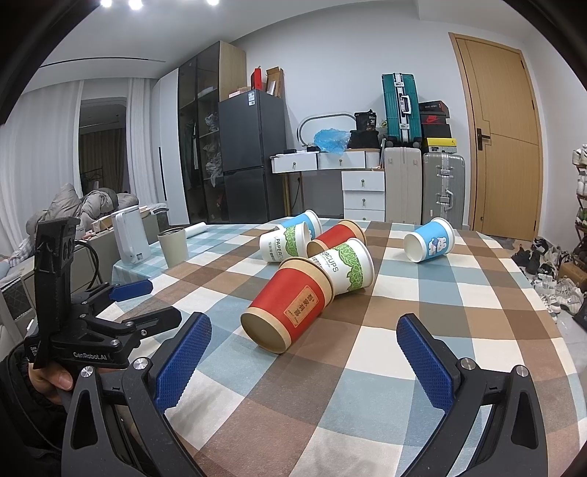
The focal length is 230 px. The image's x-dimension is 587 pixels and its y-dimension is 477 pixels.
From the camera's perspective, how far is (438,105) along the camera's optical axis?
1.437 metres

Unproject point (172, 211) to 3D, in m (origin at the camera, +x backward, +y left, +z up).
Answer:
(-3.493, 2.317, 0.728)

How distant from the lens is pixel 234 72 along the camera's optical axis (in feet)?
7.417

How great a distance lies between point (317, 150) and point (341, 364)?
1.980 meters

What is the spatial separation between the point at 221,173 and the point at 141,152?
1.820 metres

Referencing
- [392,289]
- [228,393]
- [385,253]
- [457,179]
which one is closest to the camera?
[228,393]

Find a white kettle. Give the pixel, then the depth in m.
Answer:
(129,235), 0.721 m

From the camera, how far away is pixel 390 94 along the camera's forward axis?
58.11 inches

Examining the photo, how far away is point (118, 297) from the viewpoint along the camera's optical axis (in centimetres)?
19.3

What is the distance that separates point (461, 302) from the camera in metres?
0.256

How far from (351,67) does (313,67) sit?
478mm

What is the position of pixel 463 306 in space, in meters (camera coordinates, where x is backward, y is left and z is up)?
(-0.246, -0.222, -0.076)

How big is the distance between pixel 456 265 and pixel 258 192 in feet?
7.339

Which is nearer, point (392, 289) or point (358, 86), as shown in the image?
point (392, 289)

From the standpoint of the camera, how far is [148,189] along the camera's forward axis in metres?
3.193

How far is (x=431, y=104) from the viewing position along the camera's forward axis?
1.476 meters

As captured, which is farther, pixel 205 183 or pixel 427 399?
pixel 205 183

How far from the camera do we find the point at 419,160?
58.20 inches
